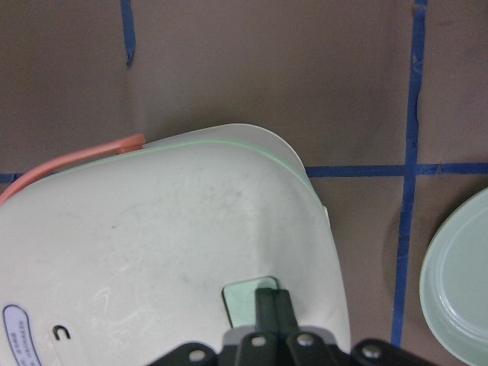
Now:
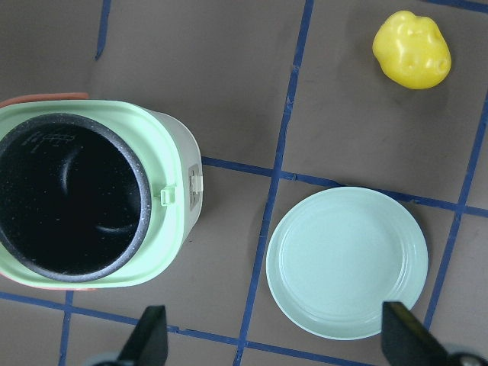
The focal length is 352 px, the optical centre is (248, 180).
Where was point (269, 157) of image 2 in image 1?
[397, 149]
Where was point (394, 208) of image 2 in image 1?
out of view
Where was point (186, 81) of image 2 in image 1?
[258, 68]
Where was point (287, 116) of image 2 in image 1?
[415, 84]
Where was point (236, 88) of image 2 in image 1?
[333, 61]
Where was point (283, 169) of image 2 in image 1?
[420, 162]
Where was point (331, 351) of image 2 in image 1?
out of view
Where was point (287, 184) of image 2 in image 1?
[428, 182]
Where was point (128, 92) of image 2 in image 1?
[181, 102]
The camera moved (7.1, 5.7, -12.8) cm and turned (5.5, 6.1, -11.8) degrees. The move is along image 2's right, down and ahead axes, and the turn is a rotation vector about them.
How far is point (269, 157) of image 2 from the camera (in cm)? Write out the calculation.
In image 1: (397, 149)
Lens distortion: small
Without the rotation = (397, 149) rotated by (-5.5, -6.1, 11.8) degrees = (354, 209)
Shift in x = 354 - 269 = 85 px
Pixels from centre = 354 - 248 = 106 px
Depth = (focal length * move right - pixels from centre * move ahead) / shift = (352 * 7.1 - 106 * (-12.8)) / 85 = (2499.2 - (-1356.8)) / 85 = 3856 / 85 = 45.4 cm
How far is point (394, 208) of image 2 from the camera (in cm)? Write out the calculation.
In image 1: out of view, so can't triangulate
Estimated depth ~ 43.6 cm
